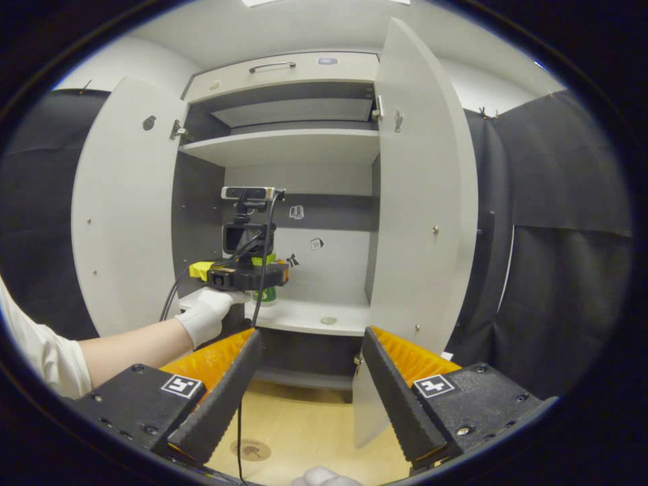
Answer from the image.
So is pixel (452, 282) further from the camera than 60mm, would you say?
Yes.
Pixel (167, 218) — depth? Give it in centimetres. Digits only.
39.7
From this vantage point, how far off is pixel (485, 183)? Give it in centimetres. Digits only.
72.2
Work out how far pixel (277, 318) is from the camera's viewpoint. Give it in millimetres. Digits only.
454
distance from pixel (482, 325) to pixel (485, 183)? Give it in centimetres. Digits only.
80.7
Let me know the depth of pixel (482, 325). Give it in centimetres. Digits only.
84.5
